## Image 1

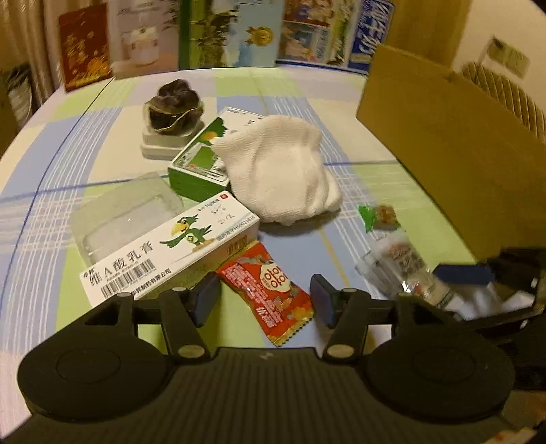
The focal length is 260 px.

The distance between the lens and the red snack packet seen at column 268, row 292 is 154 mm.
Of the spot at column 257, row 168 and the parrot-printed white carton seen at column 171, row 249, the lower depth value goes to the parrot-printed white carton seen at column 171, row 249.
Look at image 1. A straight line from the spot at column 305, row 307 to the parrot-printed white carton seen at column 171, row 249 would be 92 mm long.
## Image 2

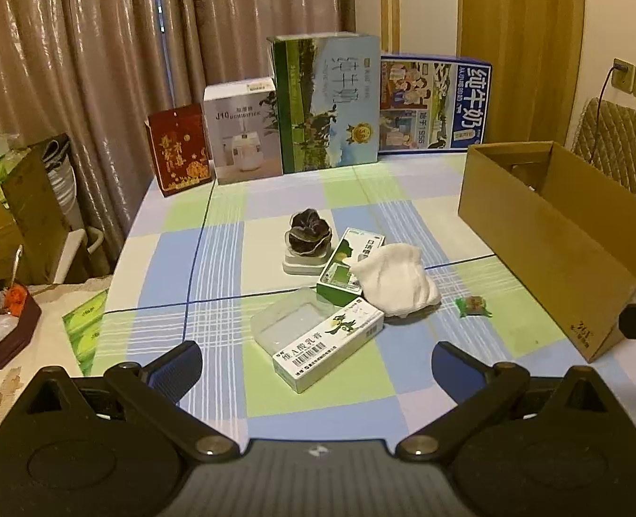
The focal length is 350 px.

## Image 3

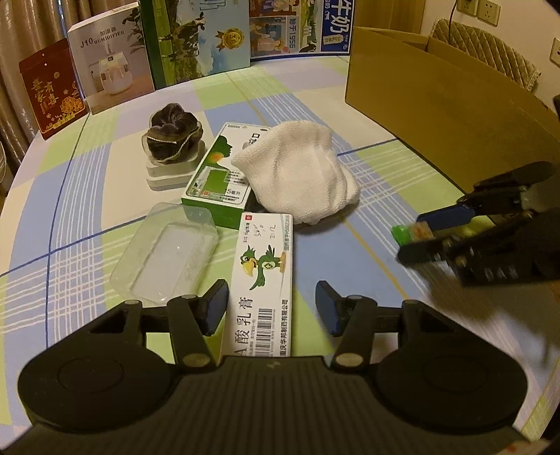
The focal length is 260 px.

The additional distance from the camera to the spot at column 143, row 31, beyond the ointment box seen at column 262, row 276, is 157 mm.
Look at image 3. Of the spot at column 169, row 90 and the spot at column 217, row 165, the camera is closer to the spot at column 217, row 165.
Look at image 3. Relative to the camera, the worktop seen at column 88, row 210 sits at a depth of 230 mm.
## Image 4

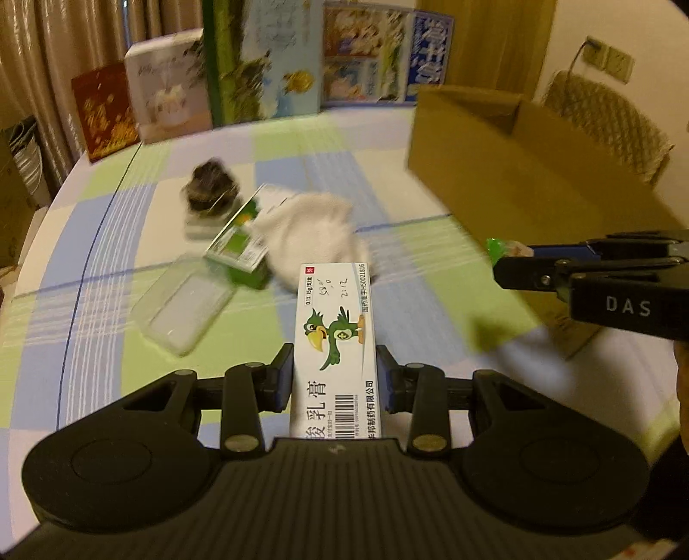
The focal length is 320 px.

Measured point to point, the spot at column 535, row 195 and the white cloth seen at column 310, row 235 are 200 mm apart.
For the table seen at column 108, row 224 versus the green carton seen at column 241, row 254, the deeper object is the table.
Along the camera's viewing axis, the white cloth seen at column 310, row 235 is 263 mm out.
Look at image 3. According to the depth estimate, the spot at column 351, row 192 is 211 mm from the camera.
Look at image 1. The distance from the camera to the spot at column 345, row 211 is 226 mm.
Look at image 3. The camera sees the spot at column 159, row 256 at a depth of 200 mm.
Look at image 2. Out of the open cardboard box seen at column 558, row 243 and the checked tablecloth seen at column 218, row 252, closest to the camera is the open cardboard box.
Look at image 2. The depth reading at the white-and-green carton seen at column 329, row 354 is 336 mm.
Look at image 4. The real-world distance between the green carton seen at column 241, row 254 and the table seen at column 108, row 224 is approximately 223 mm.
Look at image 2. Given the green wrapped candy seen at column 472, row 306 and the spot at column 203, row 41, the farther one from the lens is the spot at column 203, row 41.
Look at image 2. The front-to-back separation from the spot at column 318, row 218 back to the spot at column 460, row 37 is 213 mm.
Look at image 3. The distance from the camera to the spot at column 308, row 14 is 442 mm.
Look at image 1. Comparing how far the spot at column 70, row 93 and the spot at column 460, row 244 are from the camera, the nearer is the spot at column 460, row 244.
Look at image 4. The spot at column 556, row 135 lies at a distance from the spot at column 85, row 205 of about 701 mm.
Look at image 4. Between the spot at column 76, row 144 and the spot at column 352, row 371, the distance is 1625 mm.
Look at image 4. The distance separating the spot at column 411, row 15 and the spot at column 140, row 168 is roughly 561 mm.
